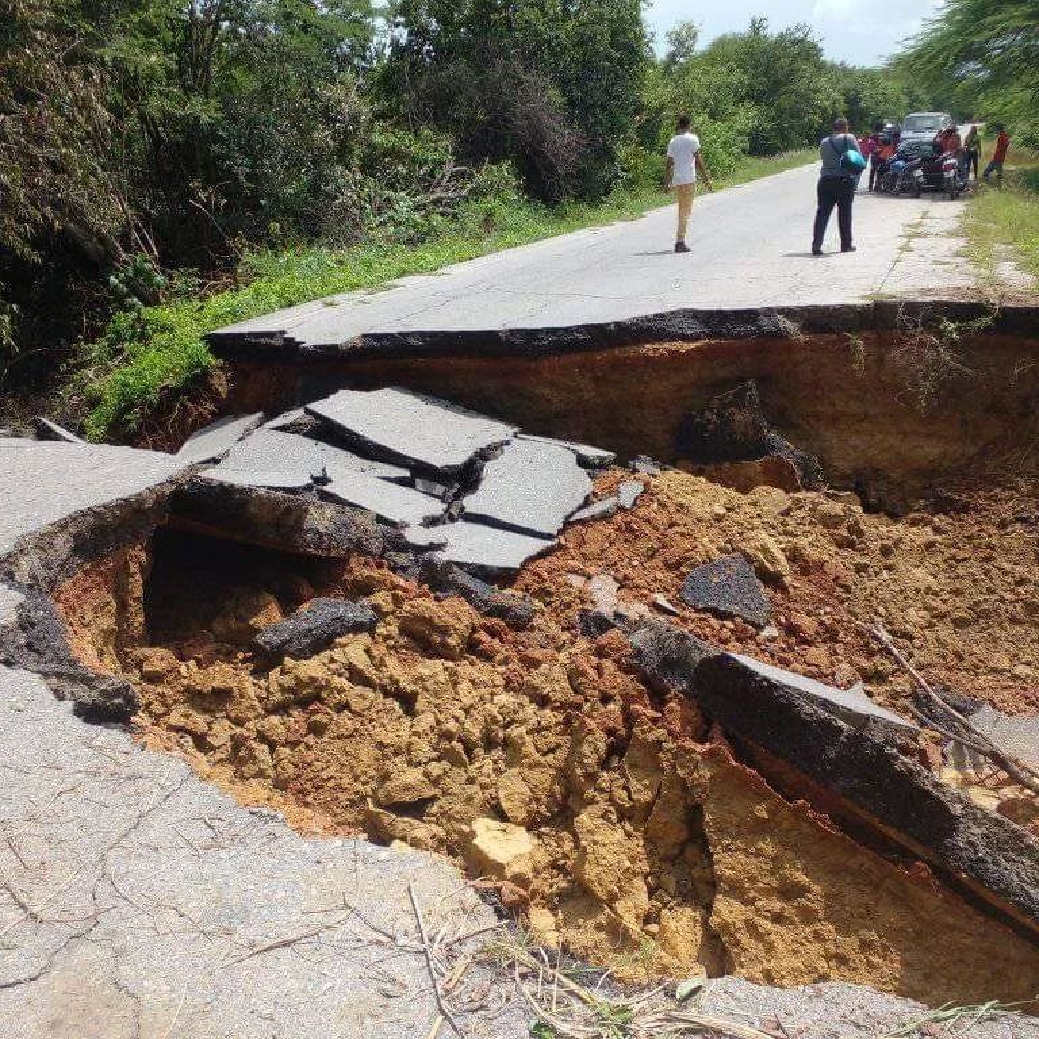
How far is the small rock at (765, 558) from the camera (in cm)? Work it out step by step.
Edges: (748, 533), (788, 584)
Physical span ≈ 36.9 cm
Span in pixels = √((788 - 748)² + (584 - 533)²) = 65 px
Focal length ≈ 860 px
Depth = focal length · physical span / span in pixels = 860 · 36.9 / 65 = 488.2 cm
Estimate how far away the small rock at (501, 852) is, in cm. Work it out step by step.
Edges: (466, 845), (535, 858)
Physical span ≈ 22.1 cm
Span in pixels = √((535 - 466)² + (858 - 845)²) = 70 px
Depth = focal length · physical span / span in pixels = 860 · 22.1 / 70 = 271.5 cm
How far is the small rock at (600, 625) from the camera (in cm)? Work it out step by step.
Edges: (578, 624), (616, 624)
Physical span ≈ 17.9 cm
Span in pixels = 616 - 578 = 38 px
Depth = focal length · physical span / span in pixels = 860 · 17.9 / 38 = 405.1 cm
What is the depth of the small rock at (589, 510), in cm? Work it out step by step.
Edges: (566, 521), (617, 503)
Physical span ≈ 32.5 cm
Span in pixels = √((617 - 566)² + (521 - 503)²) = 54 px
Depth = focal length · physical span / span in pixels = 860 · 32.5 / 54 = 517.6 cm
